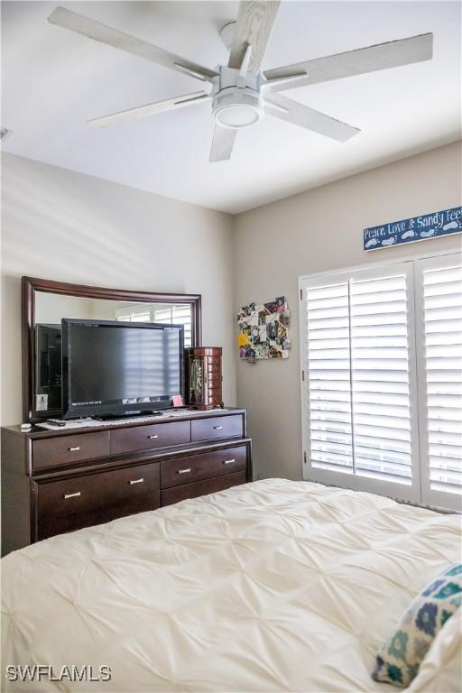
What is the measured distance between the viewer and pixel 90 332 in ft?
10.3

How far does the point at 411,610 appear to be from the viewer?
1075 mm

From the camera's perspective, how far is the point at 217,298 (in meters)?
4.32

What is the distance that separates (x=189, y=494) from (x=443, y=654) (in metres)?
2.56

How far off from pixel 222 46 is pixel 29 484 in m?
2.39

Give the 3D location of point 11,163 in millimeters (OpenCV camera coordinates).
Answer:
(-1449, -1205, 3055)

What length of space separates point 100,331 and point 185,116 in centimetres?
147

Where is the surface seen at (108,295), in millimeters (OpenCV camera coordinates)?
(-905, -377, 3430)

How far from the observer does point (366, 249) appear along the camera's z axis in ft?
11.0

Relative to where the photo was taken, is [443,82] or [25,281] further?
[25,281]

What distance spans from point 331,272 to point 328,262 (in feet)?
0.33

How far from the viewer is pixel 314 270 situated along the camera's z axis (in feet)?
12.3

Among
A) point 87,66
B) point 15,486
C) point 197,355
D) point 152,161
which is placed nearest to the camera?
point 87,66

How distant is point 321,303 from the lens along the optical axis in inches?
143

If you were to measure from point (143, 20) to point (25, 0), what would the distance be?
0.44 meters

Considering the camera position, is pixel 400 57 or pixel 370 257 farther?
pixel 370 257

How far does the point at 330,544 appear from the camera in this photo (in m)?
1.62

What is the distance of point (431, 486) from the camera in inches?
117

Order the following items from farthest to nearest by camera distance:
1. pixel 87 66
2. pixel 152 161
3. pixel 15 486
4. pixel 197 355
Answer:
pixel 197 355 → pixel 152 161 → pixel 15 486 → pixel 87 66

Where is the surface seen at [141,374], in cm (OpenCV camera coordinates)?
(-66, 20, 342)

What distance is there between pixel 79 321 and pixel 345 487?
224 cm

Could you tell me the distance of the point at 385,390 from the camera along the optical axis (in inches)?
126
